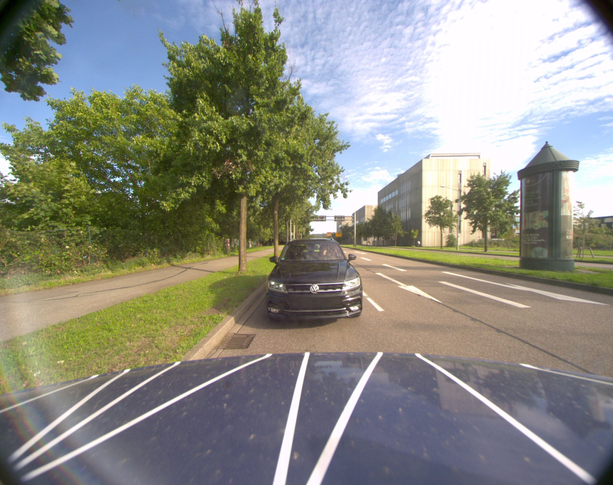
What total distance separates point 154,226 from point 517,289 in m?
16.2

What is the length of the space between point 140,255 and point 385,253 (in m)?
20.2

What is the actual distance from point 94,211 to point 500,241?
70.8 m

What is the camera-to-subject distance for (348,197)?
16271mm

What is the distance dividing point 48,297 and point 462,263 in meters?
16.9

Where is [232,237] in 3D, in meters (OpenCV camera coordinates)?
(-8.33, -0.80, 23.79)

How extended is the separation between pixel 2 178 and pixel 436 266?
20.1 m

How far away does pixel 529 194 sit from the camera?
29.9 feet

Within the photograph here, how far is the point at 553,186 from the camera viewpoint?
8.51 meters

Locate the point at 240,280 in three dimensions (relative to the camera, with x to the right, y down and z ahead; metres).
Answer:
(-2.63, 1.42, 8.47)

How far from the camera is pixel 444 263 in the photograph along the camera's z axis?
12.5 metres

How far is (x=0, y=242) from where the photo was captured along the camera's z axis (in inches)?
250

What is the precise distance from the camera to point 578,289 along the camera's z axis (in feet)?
19.9

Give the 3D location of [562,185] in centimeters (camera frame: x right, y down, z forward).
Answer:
(997, -234, 843)

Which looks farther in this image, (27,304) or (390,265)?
(390,265)

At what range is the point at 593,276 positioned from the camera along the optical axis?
7466 millimetres

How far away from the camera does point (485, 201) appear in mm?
26269

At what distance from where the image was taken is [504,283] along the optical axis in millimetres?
7714

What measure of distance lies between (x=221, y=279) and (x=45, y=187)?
26.1 feet

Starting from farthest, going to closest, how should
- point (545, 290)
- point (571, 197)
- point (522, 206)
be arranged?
point (522, 206), point (571, 197), point (545, 290)

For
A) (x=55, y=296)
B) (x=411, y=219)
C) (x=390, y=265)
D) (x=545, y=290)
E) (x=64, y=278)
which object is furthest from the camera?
(x=411, y=219)

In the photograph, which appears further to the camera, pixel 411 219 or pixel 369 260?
pixel 411 219

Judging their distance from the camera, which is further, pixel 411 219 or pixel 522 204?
pixel 411 219
